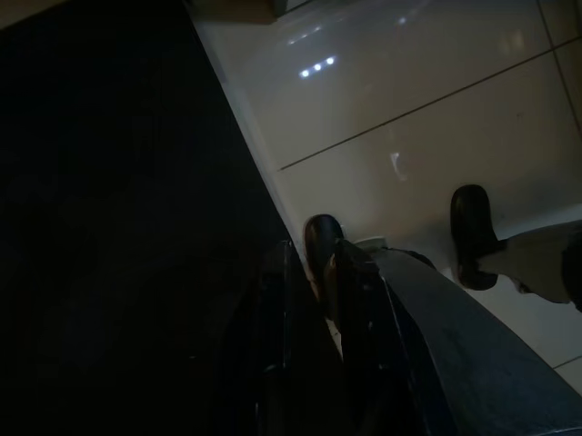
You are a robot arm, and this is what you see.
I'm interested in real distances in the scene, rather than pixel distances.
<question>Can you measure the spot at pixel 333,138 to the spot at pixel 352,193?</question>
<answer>About 10.1cm</answer>
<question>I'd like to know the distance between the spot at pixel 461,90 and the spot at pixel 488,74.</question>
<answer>About 5.6cm</answer>
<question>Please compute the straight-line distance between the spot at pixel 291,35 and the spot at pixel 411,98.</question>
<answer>About 23.0cm</answer>
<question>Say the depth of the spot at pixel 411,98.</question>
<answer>About 63.8cm</answer>
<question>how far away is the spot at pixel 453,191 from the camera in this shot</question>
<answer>About 66.1cm</answer>
